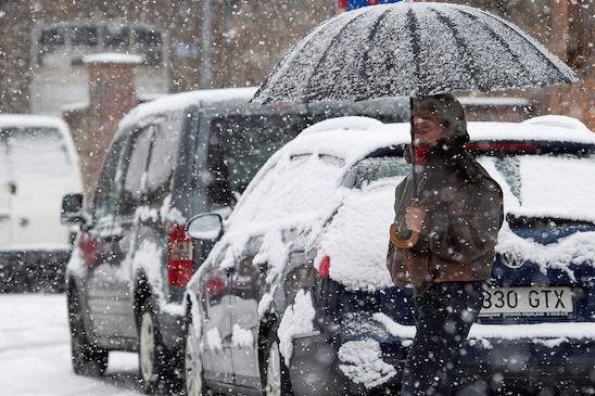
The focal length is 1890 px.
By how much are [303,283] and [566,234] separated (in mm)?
1173

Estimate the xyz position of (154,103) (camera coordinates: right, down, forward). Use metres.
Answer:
(-0.97, -0.64, 12.85)

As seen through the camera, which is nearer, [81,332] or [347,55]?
[347,55]

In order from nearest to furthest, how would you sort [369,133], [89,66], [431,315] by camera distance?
[431,315] → [369,133] → [89,66]

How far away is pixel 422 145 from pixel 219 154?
4433 mm

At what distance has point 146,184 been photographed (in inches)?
495

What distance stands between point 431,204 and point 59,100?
32.2m

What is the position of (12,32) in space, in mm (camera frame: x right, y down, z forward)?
(-5862, -3416, 38977)

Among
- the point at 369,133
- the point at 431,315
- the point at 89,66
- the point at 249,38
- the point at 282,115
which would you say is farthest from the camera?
the point at 249,38

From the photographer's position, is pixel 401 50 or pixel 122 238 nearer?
pixel 401 50

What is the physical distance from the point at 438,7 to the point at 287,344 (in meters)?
1.64

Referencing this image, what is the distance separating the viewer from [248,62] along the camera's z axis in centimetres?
3963

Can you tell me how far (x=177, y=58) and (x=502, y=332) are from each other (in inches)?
1241

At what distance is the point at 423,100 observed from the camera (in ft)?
24.5

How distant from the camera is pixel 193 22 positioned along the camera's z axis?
3948 cm

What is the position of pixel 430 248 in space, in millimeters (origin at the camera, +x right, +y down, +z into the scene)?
(511, 196, 7277)

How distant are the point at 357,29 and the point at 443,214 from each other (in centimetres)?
131

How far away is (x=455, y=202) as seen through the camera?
732cm

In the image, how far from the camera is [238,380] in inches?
378

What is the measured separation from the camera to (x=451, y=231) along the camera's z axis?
7.29 metres

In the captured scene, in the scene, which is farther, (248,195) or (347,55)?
(248,195)

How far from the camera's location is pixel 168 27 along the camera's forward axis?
1546 inches

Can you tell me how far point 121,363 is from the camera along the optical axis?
15.5 metres
